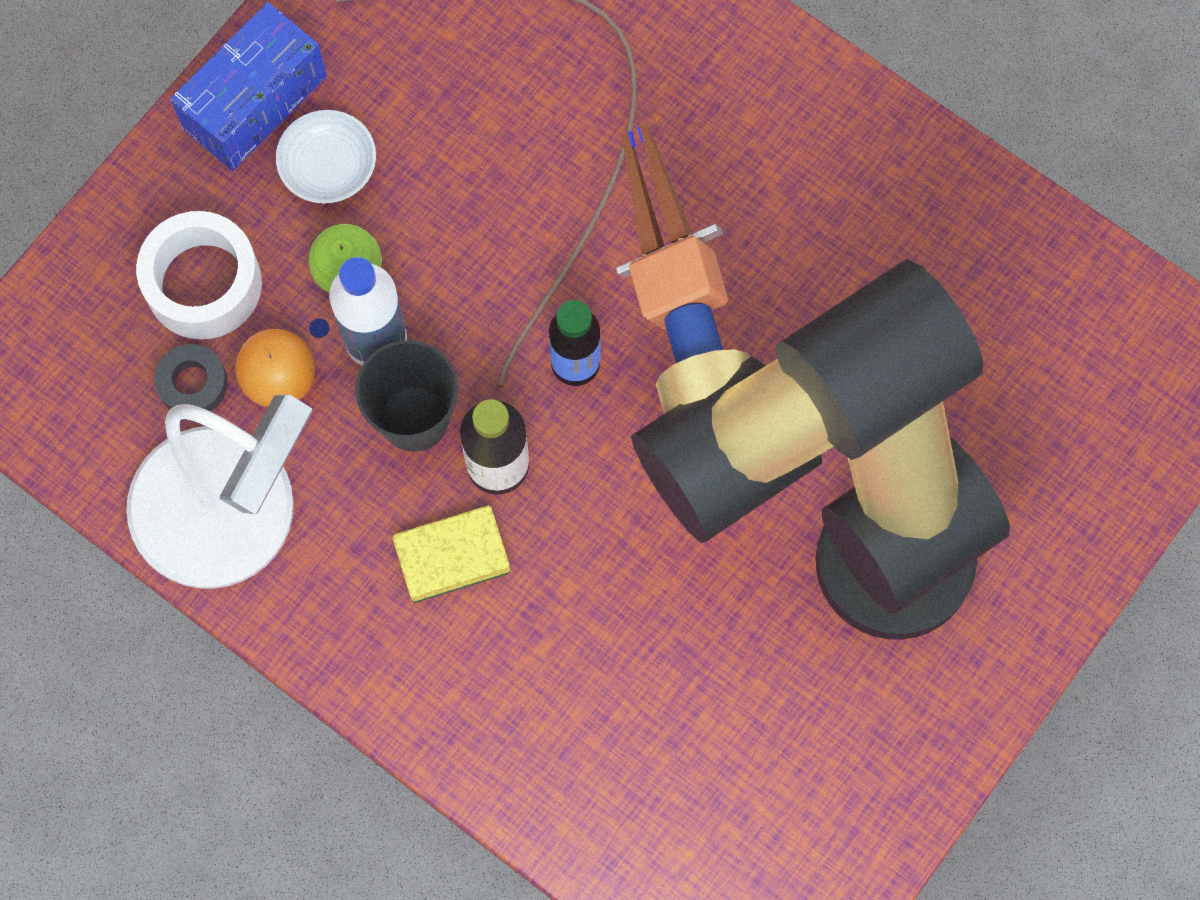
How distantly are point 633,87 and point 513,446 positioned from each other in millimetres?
407

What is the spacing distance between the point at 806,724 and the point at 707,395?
34.7 centimetres

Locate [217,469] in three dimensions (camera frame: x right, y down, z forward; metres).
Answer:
(-0.339, 0.017, 2.145)

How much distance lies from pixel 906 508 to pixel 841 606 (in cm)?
21.6

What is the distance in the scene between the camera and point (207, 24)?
299.2 centimetres

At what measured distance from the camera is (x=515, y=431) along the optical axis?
6.715 feet

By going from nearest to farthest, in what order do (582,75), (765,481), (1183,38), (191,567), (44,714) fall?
(765,481), (191,567), (582,75), (44,714), (1183,38)

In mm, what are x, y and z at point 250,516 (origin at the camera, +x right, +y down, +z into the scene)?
(-309, 59, 2134)

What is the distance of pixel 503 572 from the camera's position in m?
2.13

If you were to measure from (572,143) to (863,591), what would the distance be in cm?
50.3

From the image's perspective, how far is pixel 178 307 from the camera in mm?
2154

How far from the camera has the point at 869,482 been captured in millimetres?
1887

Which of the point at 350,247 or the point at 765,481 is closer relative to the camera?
the point at 765,481

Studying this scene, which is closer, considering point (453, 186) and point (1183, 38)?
point (453, 186)

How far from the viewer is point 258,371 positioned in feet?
6.96

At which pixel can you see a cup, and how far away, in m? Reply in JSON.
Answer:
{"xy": [407, 394], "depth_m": 2.178}

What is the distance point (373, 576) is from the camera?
2138 millimetres

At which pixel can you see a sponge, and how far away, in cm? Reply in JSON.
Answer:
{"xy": [451, 554], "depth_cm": 211.4}

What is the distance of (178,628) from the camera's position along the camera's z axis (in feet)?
9.15
